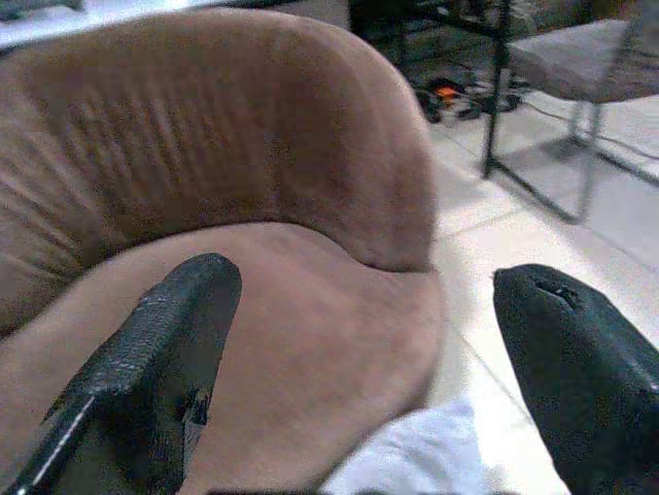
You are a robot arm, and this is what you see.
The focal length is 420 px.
Query: Please report the distance between the lens and the point at (x=516, y=328). Round it. Tell me briefly.
Result: 9 cm.
Query: Please report the distance between the lens and the point at (x=118, y=24). Round it. Tell me briefly.
Result: 74 cm.
Query: Please report the distance between the lens and the point at (x=321, y=407). Round it. Tell me briefly.
Result: 50 cm.
Query: Please report the distance between the lens and the point at (x=556, y=310). Round it. Tell me briefly.
Result: 8 cm.
Query: Please report the distance between the lens and the point at (x=573, y=223). Round it. Tell me briefly.
Result: 125 cm.
Query: Please report the distance between the lens and the point at (x=97, y=145). Round it. Tell me briefly.
Result: 73 cm.
